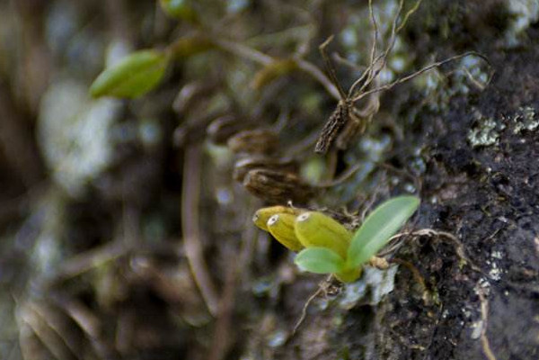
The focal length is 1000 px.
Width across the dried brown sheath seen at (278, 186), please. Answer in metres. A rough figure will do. about 0.01 m
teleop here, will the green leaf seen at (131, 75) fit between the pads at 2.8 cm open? yes
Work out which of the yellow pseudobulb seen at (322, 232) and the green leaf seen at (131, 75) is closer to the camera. the yellow pseudobulb
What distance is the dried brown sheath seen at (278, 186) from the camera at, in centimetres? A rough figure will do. about 27 cm
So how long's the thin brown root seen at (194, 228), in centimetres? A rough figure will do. about 5 cm
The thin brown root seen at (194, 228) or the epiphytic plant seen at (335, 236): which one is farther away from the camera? the thin brown root
